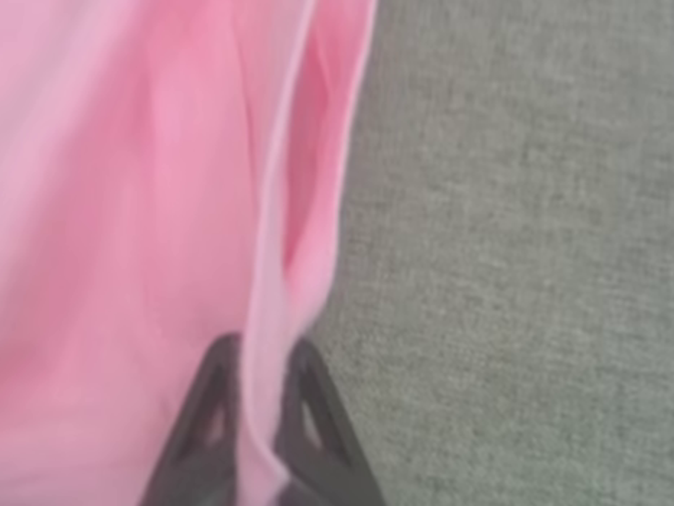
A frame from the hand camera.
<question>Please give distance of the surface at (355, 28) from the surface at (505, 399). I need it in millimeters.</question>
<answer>The distance is about 70 millimeters.</answer>
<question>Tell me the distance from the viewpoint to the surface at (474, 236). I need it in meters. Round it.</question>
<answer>0.13 meters, roughly.</answer>
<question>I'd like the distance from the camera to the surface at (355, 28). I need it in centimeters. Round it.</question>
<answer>Roughly 13 centimeters from the viewpoint.</answer>
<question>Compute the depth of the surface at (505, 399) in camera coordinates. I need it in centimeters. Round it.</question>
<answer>About 12 centimeters from the camera.</answer>
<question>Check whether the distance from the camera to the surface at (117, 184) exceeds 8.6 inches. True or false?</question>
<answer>False.</answer>
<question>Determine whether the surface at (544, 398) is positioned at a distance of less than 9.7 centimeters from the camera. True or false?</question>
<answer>False.</answer>
